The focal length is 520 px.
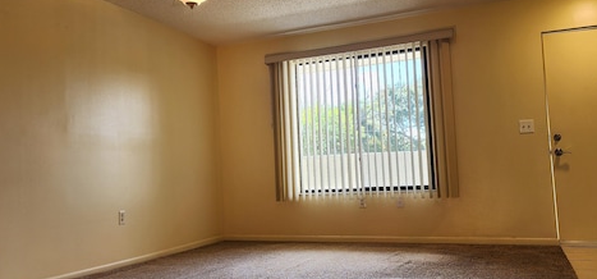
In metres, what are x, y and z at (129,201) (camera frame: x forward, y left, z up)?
(4.35, 1.42, -0.52)

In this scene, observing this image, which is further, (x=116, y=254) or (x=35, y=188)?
(x=116, y=254)

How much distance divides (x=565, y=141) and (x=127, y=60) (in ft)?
12.5

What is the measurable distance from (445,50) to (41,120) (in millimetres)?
3458

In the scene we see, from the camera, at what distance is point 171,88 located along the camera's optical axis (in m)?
5.01

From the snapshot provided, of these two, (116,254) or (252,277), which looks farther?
(116,254)

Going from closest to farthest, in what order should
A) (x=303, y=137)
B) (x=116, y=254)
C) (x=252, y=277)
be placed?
(x=252, y=277)
(x=116, y=254)
(x=303, y=137)

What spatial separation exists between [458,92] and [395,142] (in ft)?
2.39

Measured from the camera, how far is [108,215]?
4107mm

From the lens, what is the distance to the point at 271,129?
5.51 m

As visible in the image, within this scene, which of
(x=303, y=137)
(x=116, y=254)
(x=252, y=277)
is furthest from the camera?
(x=303, y=137)

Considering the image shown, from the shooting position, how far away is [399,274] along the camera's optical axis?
340 cm

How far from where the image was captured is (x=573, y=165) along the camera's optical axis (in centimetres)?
448

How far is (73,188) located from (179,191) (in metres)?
1.33

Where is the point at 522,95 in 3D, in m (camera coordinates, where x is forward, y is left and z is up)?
(4.63, -1.97, 0.39)

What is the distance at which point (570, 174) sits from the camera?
176 inches

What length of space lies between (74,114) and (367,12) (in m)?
2.73

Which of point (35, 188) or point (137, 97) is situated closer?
point (35, 188)

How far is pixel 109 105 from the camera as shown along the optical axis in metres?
4.20

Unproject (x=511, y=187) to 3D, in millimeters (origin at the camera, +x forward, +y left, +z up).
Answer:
(4623, -1871, -420)

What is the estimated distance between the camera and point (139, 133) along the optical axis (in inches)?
179

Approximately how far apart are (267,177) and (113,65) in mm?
2008

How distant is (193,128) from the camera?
5309 mm
